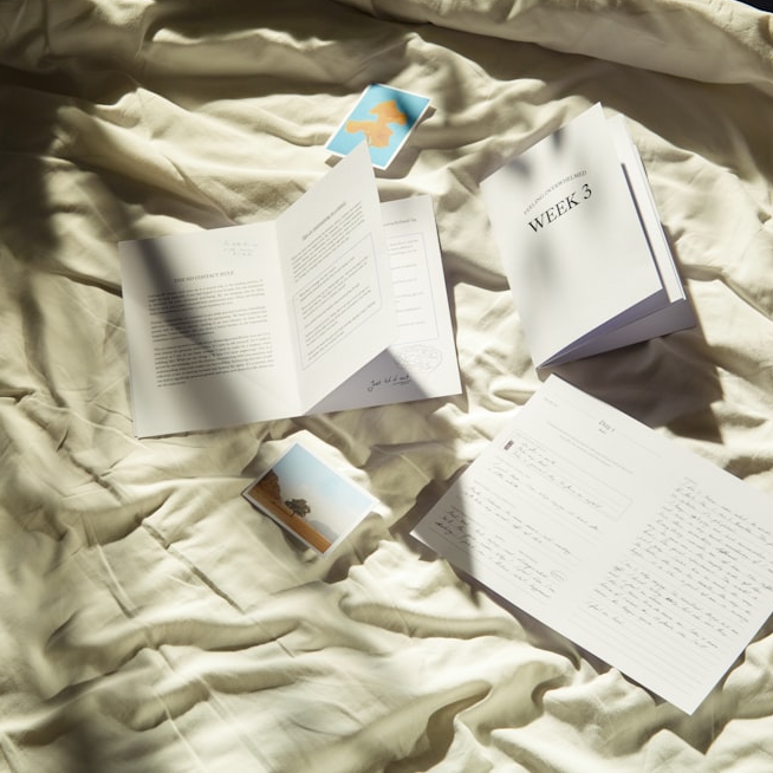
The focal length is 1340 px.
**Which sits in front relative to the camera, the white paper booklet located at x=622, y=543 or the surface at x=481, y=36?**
white paper booklet located at x=622, y=543

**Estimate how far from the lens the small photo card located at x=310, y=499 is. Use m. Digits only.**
1.22

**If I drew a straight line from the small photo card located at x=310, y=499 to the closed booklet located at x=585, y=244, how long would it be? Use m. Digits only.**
0.35

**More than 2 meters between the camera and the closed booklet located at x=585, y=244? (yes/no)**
no

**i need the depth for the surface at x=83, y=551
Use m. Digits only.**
1.20

